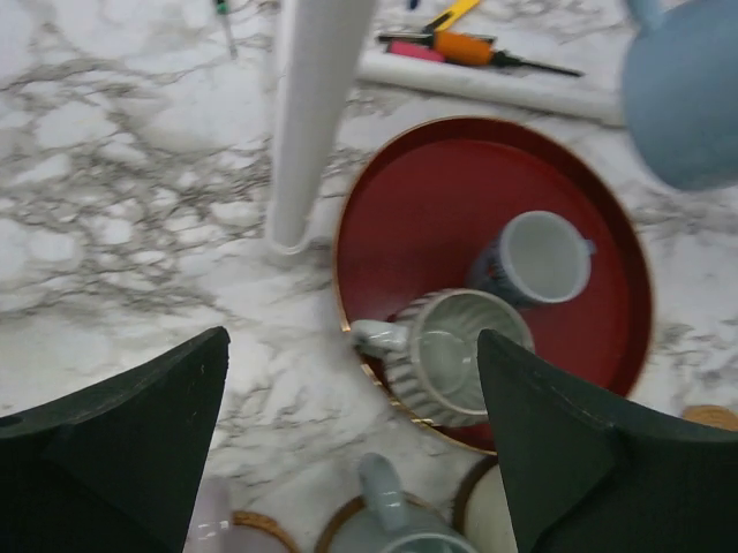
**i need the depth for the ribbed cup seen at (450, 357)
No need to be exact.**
0.37 meters

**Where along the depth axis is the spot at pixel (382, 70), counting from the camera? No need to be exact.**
0.42 meters

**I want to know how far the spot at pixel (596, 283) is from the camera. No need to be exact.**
0.43 meters

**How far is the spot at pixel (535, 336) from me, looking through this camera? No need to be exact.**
0.40 meters

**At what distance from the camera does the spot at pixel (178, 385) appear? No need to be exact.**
0.11 meters

